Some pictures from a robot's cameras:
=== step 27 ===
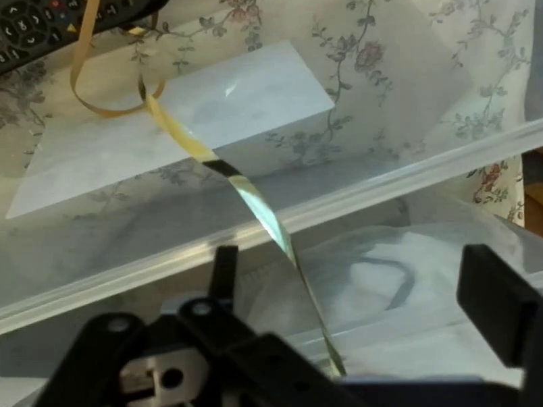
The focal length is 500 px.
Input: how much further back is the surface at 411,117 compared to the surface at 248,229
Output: That's about 10.1 in.
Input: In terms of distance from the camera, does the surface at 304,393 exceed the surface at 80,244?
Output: No.
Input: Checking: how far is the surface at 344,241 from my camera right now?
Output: The surface at 344,241 sits about 13.1 in away.
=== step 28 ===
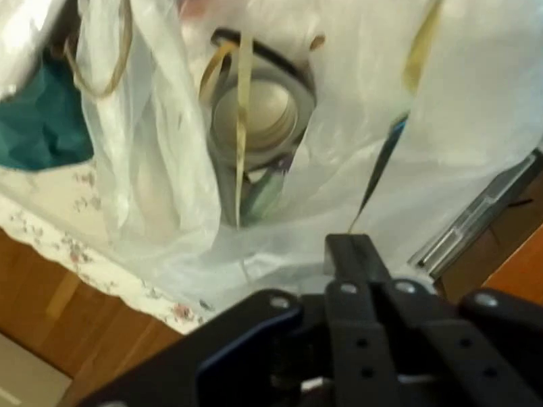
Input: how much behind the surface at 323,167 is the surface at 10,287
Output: Approximately 56.6 in.
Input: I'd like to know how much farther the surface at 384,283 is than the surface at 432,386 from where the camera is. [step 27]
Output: Estimated 6.7 in.
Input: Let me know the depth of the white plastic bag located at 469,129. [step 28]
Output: 11.5 in from the camera.
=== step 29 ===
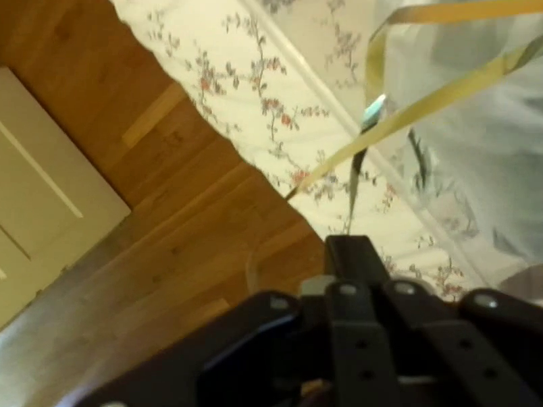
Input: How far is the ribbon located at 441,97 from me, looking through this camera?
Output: 8.1 in from the camera.
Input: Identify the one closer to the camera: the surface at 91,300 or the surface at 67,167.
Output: That would be the surface at 67,167.
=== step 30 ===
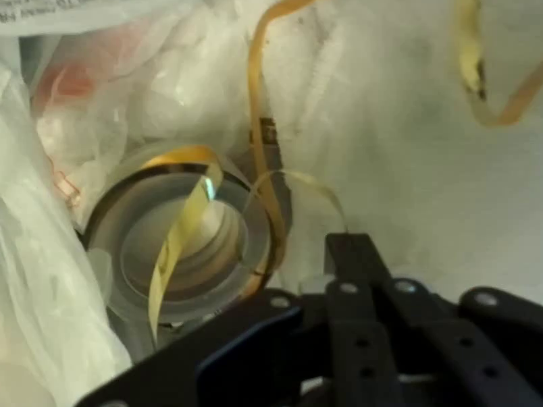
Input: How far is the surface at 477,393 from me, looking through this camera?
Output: Somewhere near 3.3 in.
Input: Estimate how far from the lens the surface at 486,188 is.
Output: It's roughly 7.8 in from the lens.
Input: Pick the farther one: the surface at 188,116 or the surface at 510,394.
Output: Farther: the surface at 188,116
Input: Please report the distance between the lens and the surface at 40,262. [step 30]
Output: Its depth is about 5.9 in.
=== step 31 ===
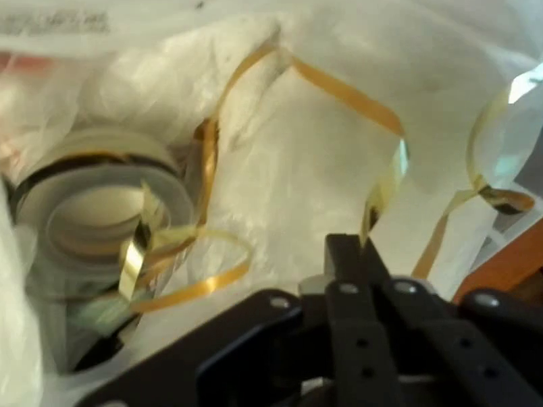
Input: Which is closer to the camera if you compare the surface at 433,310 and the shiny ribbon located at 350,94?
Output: The closer one is the surface at 433,310.
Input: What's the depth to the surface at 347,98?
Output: It's 8.6 in away.
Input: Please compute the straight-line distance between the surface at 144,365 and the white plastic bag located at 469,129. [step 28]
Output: I get 9.9 in.
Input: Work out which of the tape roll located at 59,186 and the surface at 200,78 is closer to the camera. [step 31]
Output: It's the tape roll located at 59,186.
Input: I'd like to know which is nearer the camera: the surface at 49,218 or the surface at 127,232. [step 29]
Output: the surface at 49,218
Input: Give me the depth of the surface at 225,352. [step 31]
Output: Around 4.0 in.
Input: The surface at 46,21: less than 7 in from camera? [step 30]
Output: Yes.
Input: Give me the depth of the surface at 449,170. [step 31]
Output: It's about 8.3 in away.
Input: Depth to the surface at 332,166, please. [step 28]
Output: 12.6 in, roughly.
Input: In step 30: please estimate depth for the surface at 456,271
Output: That's 8.1 in.
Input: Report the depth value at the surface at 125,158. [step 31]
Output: Approximately 8.4 in.
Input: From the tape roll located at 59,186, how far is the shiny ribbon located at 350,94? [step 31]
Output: Straight line: 5.1 in.
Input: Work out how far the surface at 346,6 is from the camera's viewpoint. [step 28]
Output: Roughly 12.3 in from the viewpoint.
